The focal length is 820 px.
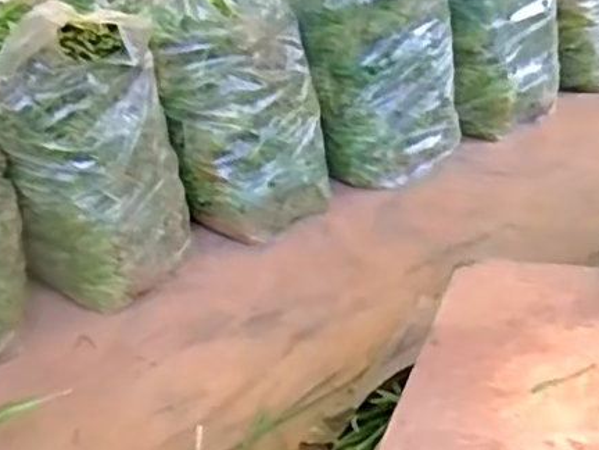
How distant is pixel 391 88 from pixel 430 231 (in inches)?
12.61

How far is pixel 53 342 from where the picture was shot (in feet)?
4.541

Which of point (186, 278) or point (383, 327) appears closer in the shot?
point (383, 327)

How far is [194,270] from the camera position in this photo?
60.02 inches

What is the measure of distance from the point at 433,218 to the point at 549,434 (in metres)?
1.057

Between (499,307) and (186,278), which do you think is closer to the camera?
(499,307)

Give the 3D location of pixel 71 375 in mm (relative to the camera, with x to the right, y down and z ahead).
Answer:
(-373, 246, 1320)

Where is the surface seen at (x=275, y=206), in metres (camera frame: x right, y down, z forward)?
(-0.047, -0.036, 1.579)

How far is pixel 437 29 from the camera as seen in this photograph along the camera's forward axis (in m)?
1.677

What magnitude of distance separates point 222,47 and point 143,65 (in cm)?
15.6

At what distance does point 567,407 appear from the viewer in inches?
23.21

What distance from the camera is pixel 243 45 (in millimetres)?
1484

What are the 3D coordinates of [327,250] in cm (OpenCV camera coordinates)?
(5.4, 4.9, 153.3)

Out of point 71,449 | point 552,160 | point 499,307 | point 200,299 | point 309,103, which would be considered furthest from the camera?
point 552,160

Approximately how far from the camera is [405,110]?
5.537ft

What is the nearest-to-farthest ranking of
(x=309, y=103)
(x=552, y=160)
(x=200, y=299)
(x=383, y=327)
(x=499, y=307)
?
(x=499, y=307)
(x=383, y=327)
(x=200, y=299)
(x=309, y=103)
(x=552, y=160)

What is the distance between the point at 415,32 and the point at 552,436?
121.1cm

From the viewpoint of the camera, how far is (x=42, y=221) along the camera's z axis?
1360 millimetres

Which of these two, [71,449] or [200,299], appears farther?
[200,299]

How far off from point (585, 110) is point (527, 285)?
4.512 feet

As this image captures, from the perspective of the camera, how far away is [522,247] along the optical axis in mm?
1463

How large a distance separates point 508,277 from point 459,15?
1.135 meters

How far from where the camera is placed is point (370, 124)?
5.553 feet
